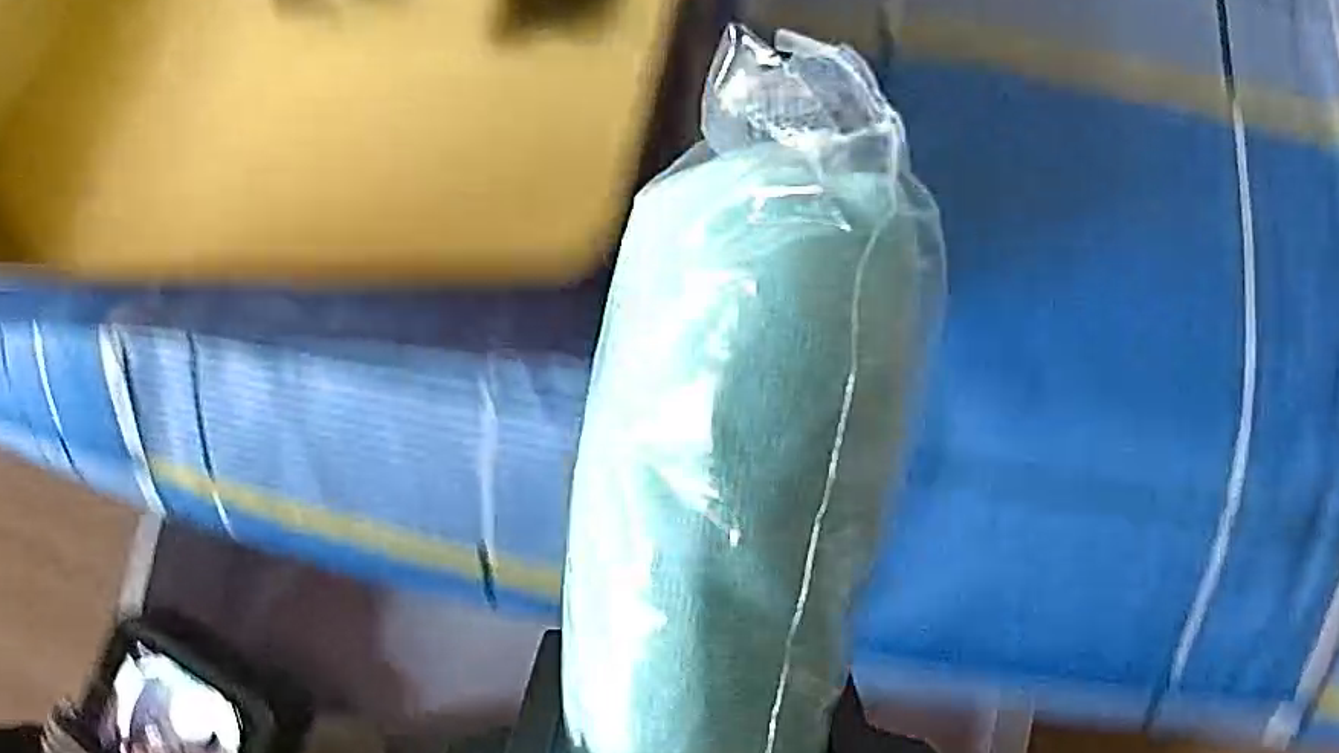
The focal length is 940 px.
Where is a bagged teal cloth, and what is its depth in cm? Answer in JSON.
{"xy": [739, 501], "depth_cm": 8.4}
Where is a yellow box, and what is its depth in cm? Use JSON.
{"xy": [281, 138], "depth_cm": 25.9}
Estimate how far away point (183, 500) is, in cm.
27.0
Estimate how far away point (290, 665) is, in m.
0.47
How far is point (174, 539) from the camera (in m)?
0.47
